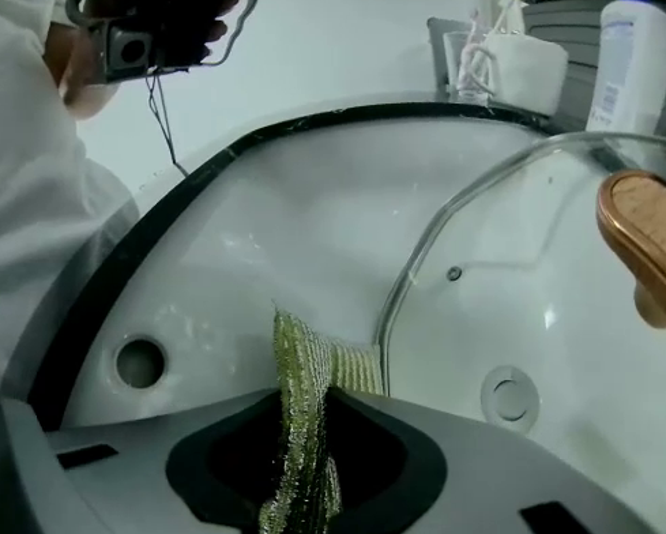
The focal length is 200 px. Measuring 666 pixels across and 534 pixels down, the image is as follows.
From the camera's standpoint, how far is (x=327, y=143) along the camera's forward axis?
0.196 meters

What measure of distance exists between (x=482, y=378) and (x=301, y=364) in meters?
0.161

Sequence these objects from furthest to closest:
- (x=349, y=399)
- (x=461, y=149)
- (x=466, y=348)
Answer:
(x=461, y=149) > (x=466, y=348) > (x=349, y=399)

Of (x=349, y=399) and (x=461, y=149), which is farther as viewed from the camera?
(x=461, y=149)

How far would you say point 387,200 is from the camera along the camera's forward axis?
198 mm

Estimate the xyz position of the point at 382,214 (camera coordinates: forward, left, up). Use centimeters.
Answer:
(19.7, -4.8, 5.1)

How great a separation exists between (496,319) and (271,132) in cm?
28.7

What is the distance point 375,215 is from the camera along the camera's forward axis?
0.647 ft

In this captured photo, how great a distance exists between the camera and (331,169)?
0.202 m

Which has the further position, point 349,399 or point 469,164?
point 469,164

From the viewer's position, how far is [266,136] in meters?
0.193

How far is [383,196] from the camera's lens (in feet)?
0.653

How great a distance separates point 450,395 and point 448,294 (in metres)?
0.088

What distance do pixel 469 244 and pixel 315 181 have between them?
163 millimetres

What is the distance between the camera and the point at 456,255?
0.587 ft

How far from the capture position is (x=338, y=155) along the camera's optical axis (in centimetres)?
19.9

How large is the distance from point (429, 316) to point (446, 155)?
162 millimetres

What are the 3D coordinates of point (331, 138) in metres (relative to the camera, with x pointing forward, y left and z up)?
(0.194, 0.000, 0.131)

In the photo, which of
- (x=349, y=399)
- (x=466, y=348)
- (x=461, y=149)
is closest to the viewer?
(x=349, y=399)

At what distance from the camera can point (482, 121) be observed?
170mm

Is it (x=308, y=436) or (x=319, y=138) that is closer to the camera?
(x=308, y=436)

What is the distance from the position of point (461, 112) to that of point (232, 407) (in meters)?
0.294

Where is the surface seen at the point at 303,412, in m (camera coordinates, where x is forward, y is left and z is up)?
(0.079, 0.013, -0.065)
